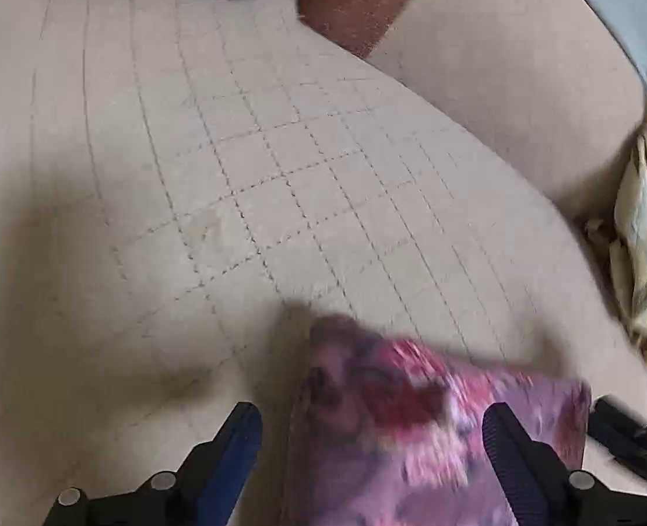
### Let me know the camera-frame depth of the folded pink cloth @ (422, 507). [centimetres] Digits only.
11.6

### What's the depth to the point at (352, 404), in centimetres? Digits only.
12.4

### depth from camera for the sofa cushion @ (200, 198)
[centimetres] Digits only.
18.2

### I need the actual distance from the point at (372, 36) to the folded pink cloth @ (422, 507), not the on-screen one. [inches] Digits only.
14.3

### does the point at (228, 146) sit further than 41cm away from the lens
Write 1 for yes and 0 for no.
0

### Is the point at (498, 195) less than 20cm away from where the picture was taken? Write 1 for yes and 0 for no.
0

